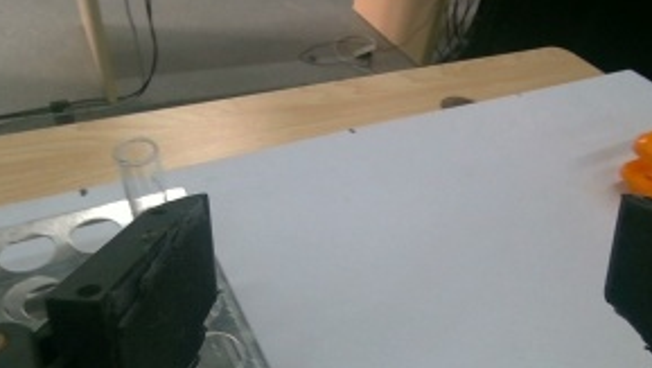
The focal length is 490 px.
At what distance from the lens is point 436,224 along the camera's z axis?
1.093ft

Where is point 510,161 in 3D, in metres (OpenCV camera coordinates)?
(0.155, -0.019, 0.401)

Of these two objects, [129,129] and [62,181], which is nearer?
[62,181]

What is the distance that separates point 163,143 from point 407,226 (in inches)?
8.02

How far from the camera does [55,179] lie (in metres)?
0.355

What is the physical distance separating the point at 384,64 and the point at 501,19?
24.01 inches

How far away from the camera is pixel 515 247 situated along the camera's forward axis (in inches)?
12.82

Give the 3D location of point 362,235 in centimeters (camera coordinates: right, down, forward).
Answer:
(2.4, 3.4, 31.7)

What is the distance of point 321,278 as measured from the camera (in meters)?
0.287

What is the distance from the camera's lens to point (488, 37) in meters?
1.474

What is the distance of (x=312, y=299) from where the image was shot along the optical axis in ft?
0.903

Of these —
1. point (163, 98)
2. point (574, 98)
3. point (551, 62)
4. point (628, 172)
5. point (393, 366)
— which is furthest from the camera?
point (163, 98)

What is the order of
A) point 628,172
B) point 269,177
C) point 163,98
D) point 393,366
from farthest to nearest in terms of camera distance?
point 163,98 > point 628,172 > point 269,177 > point 393,366

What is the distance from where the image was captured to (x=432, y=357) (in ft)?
0.836

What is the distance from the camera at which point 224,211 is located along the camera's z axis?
1.049ft

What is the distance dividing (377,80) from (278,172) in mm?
210

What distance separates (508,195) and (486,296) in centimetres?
10.6

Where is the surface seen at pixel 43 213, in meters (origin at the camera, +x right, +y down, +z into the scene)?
(-0.167, 0.018, 0.301)

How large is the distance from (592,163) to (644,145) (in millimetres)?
57

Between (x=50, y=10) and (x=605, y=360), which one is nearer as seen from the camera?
(x=605, y=360)

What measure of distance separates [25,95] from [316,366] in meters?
1.644

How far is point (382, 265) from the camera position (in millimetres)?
300
